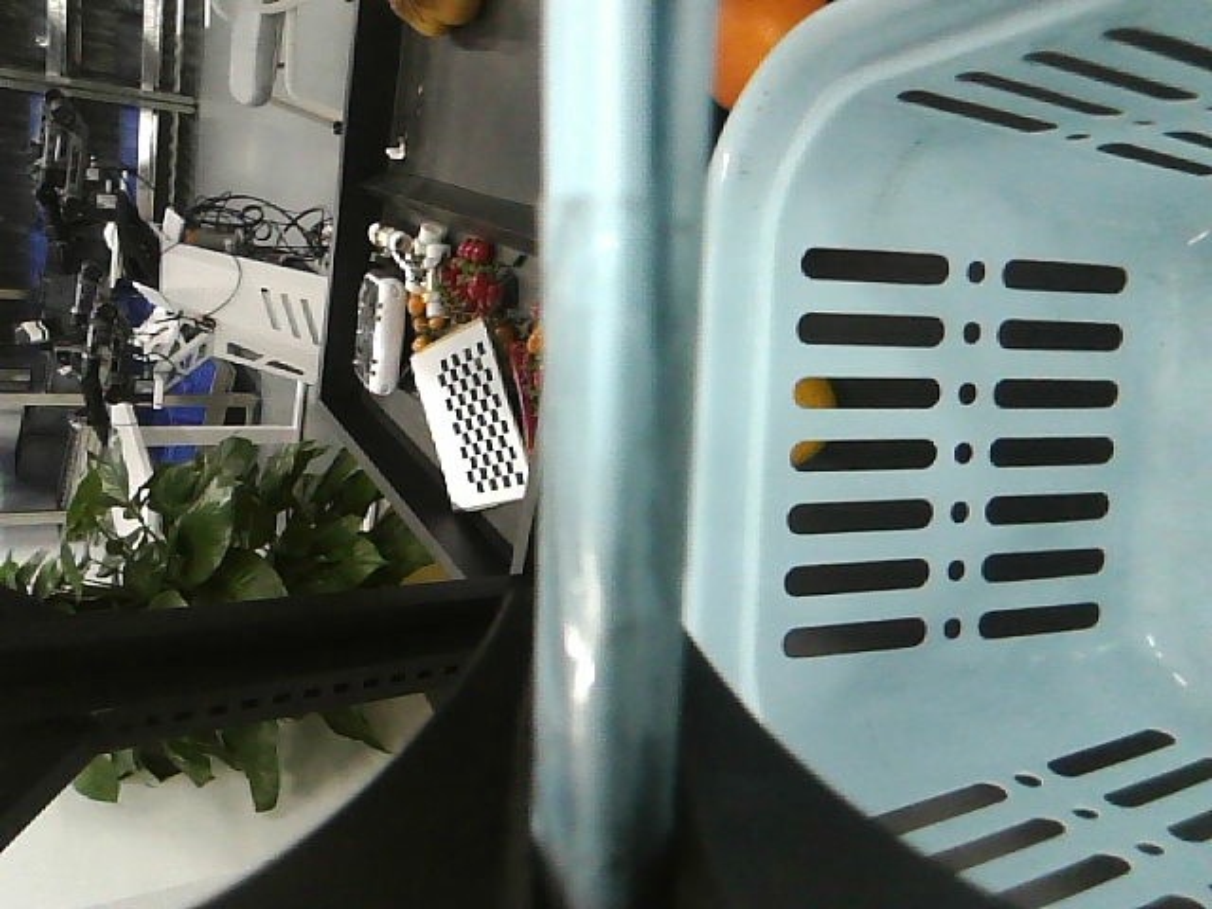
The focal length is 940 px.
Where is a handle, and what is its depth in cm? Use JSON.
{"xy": [606, 283], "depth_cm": 7.1}
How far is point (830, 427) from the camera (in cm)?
25.5
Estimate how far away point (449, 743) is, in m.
0.081
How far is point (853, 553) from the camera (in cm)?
26.2
